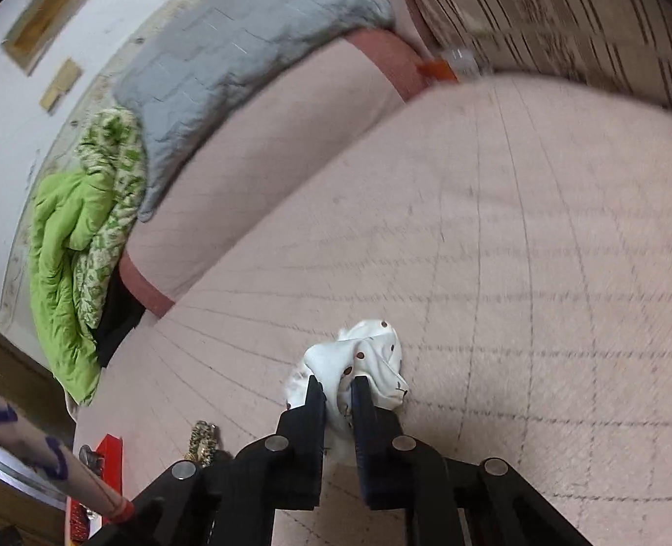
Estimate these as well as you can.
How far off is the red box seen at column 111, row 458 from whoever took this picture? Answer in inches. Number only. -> 11.7
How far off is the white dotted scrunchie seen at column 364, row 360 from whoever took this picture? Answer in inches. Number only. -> 5.3
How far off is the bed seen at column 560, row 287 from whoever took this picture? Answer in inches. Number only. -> 5.4
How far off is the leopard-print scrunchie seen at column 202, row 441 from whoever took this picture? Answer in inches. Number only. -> 9.1
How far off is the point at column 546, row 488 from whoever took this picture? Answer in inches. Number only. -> 3.1
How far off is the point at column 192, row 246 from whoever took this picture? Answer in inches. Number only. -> 21.6
